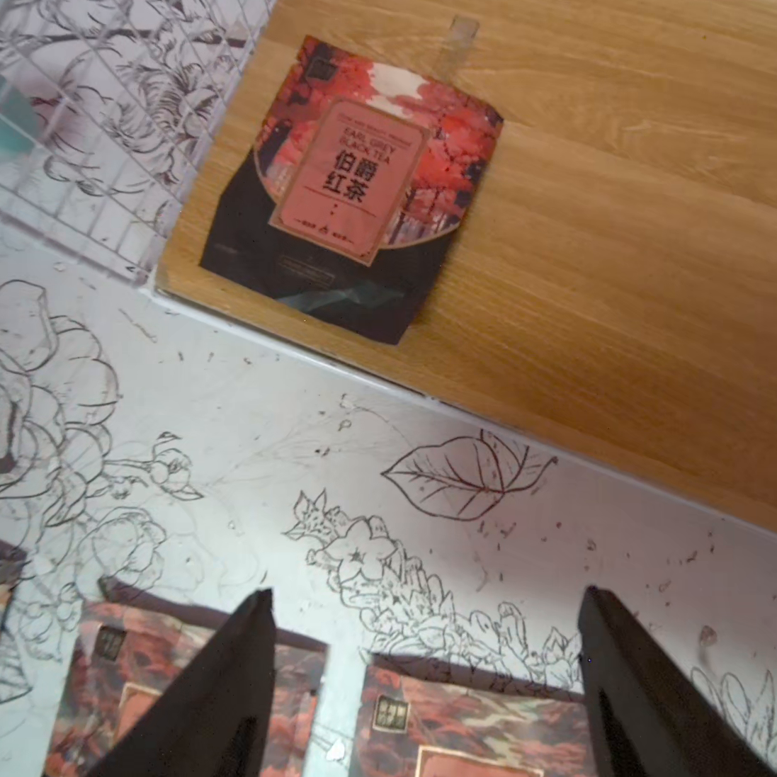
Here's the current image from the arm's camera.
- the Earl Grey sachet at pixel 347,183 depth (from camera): 16.1 centimetres.
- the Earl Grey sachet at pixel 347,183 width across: 7.7 centimetres.
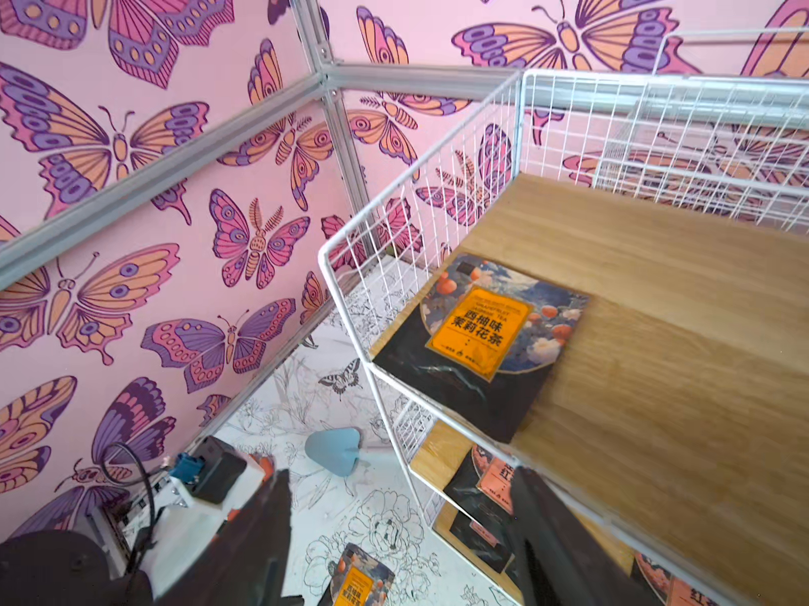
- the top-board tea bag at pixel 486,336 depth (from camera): 17.4 centimetres.
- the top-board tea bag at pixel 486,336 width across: 7.7 centimetres.
